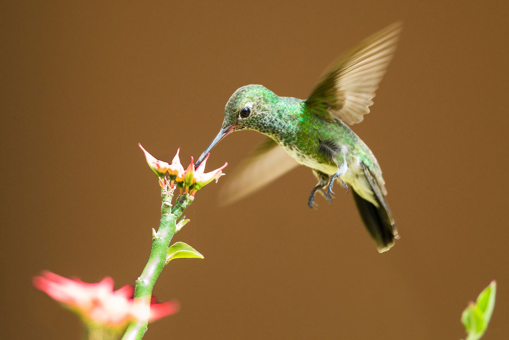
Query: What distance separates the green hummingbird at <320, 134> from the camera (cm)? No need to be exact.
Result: 31cm
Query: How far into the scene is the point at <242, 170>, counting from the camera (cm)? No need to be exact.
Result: 34cm
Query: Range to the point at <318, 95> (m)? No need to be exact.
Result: 0.31m
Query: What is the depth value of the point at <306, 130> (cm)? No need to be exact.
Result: 31cm
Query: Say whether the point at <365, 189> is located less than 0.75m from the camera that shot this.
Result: yes
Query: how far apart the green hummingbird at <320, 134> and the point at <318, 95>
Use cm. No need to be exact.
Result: 2cm
